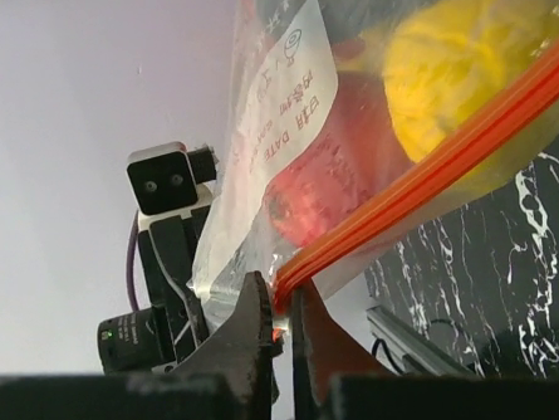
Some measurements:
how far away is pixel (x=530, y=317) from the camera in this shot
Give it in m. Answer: 0.348 meters.
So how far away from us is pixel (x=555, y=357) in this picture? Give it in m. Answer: 0.330 meters.
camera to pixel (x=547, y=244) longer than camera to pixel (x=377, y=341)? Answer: No.
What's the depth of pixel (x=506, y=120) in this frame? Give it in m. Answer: 0.098 meters.
